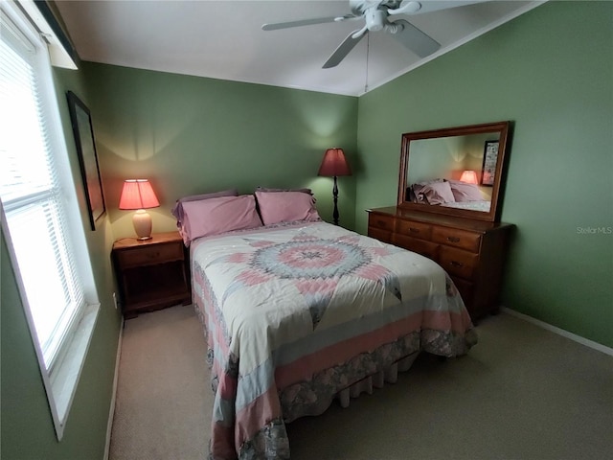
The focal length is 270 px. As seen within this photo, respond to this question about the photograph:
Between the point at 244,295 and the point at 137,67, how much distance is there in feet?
8.42

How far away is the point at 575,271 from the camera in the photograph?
206 cm

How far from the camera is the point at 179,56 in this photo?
2.47 metres

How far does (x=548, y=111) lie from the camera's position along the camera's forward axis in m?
2.10

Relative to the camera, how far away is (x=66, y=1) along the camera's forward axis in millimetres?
1664

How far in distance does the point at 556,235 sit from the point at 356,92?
2799 millimetres

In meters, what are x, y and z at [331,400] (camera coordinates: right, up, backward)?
(0.14, -0.95, -1.53)

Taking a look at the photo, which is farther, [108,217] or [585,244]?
[108,217]

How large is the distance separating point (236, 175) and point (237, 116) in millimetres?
660

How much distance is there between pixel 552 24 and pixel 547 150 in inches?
35.6

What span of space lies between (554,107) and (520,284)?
56.2 inches

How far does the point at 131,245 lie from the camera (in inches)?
94.4

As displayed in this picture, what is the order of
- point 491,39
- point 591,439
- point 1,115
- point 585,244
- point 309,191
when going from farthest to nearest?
1. point 309,191
2. point 491,39
3. point 585,244
4. point 591,439
5. point 1,115

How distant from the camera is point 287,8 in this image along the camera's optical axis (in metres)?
1.94

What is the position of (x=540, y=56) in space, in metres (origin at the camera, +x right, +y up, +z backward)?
(1.79, 1.33, -2.10)

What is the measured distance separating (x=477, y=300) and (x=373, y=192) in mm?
1935

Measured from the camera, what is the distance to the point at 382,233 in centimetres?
307

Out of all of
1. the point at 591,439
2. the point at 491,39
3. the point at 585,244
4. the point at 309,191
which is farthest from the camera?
the point at 309,191

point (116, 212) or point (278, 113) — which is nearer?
point (116, 212)

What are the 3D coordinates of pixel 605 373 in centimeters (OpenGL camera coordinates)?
(193, -92, -177)

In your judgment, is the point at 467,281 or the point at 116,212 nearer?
the point at 467,281

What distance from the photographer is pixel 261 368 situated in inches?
46.1

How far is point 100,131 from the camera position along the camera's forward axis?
8.29 ft
